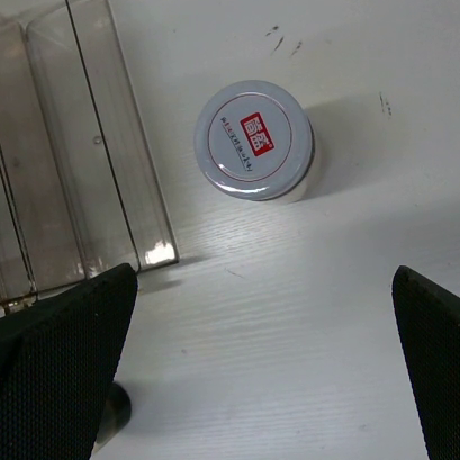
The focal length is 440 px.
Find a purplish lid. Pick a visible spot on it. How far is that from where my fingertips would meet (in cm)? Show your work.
Where the fingertips would meet: pixel (262, 275), depth: about 14.9 cm
Purplish lid: pixel (254, 141), depth: about 22.4 cm
Forward = object depth - fingertip depth = 22.4 - 14.9 = 7.5 cm
Right of the fingertips: about -0.7 cm
Down from the fingertips: about -5.8 cm
Distance = sqrt(forward^2 + right^2 + down^2) = sqrt(7.5^2 + (-0.7)^2 + (-5.8)^2) = 9.5 cm
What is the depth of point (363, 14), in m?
0.306
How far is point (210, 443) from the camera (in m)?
0.331
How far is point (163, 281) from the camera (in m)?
0.336
